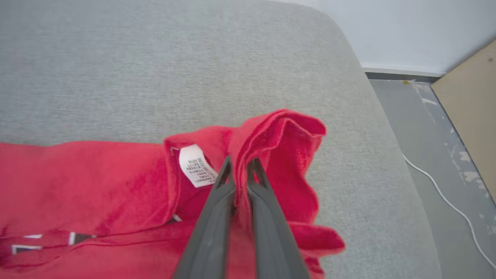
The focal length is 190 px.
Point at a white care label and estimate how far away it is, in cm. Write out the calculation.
Position in the image: (195, 165)
Endpoints: (183, 147), (208, 185)
Apparent span = sqrt((208 - 183)^2 + (185 - 147)^2) = 45 px
Actual span ≈ 3.1 cm
Distance from the camera = focal length * actual span / apparent span = 190 * 3.1 / 45 = 13.1 cm
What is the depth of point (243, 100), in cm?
21.2
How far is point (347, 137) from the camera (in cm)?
22.3
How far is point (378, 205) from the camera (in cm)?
19.8
